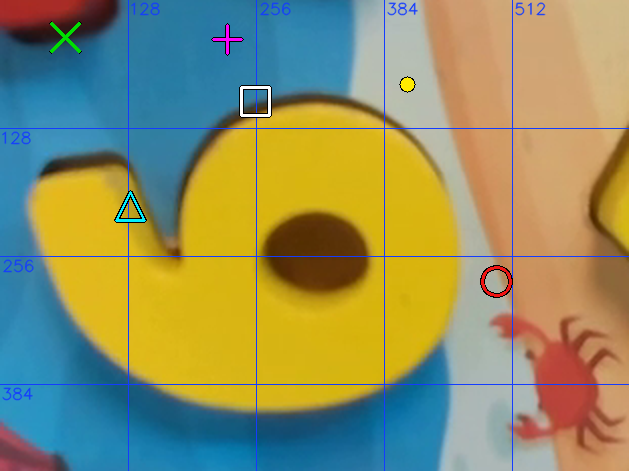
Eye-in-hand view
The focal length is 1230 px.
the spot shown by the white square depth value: 11.8 cm
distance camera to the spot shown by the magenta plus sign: 11.7 cm
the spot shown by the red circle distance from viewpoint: 11.9 cm
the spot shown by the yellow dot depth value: 11.7 cm
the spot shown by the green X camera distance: 11.9 cm
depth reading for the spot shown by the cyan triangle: 11.6 cm
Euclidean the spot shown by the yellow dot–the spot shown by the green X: 3.2 cm
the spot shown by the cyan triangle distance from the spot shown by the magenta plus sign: 1.8 cm
